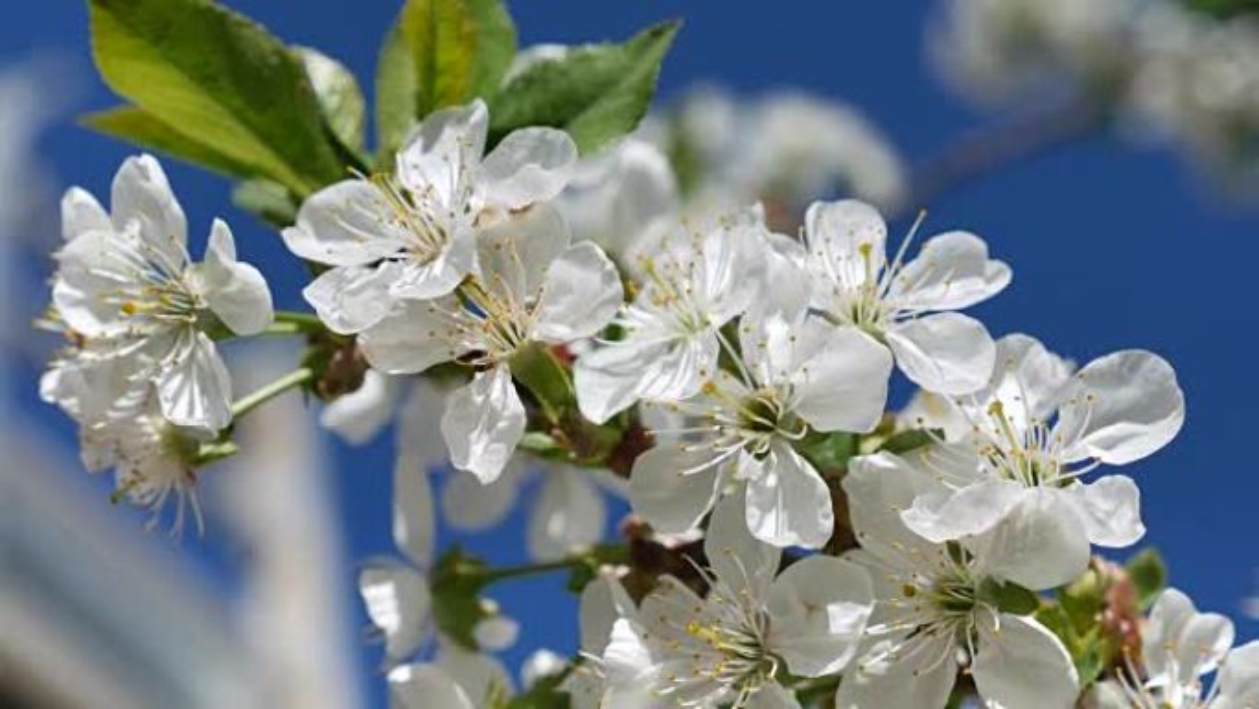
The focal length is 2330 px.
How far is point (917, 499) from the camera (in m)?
0.20
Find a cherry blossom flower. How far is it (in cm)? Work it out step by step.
Pixel: (420, 214)
Edge pixels: (306, 291), (553, 129)
Size in pixels = √((553 − 306)² + (291 − 129)²) = 295 px
Actual size ≈ 2.9 cm
Distance from the camera = focal length × actual size ÷ size in pixels = 2330 × 2.9 ÷ 295 = 22.9 cm
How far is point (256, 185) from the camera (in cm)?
25.3
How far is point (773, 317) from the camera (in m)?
0.22
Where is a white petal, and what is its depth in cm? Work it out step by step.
Pixel: (641, 372)
Edge pixels: (577, 391), (716, 352)
Size in pixels = √((716 − 577)² + (391 − 352)²) = 144 px
Actual size ≈ 1.4 cm
Distance from the camera = focal length × actual size ÷ size in pixels = 2330 × 1.4 ÷ 144 = 22.7 cm
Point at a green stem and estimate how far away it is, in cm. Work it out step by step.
Pixel: (531, 569)
Edge pixels: (481, 577), (584, 560)
Size in pixels = √((584 − 481)² + (577 − 560)²) = 104 px
Actual size ≈ 1.2 cm
Distance from the camera = focal length × actual size ÷ size in pixels = 2330 × 1.2 ÷ 104 = 26.9 cm
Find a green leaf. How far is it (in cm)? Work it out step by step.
Pixel: (586, 89)
Edge pixels: (490, 126), (680, 26)
Size in pixels = √((680 − 490)² + (126 − 26)²) = 215 px
Actual size ≈ 2.3 cm
Distance from the camera = focal length × actual size ÷ size in pixels = 2330 × 2.3 ÷ 215 = 24.9 cm
